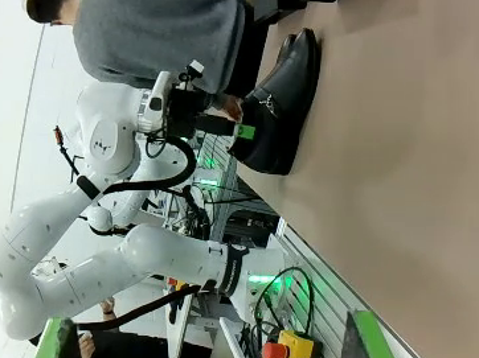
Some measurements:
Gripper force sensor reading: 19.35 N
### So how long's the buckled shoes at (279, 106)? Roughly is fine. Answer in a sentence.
The longest visible dimension of the buckled shoes at (279, 106) is 11 inches.

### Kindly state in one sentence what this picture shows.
The picture, which appears turned on its side, shows a white robotic arm with its gripper at black shoes on a tan surface, beside a person in a grey top.

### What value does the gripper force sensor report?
19.35 N

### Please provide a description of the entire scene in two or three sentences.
The scene is an indoor workspace viewed sideways, with a plain tan surface on which black shoes with a metal ornament are placed. White robotic arms with black cables extend towards the surface, and a person in a grey top has a hand close to the shoes. Green lights, assorted equipment and part of another person are visible in the background.

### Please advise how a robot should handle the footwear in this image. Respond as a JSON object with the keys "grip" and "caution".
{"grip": "Hold the footwear gently but securely at the heel or the rim of the opening.", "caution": "Avoid scratching the glossy surface or pulling on the metal ornament, and keep clear of the nearby human hand."}

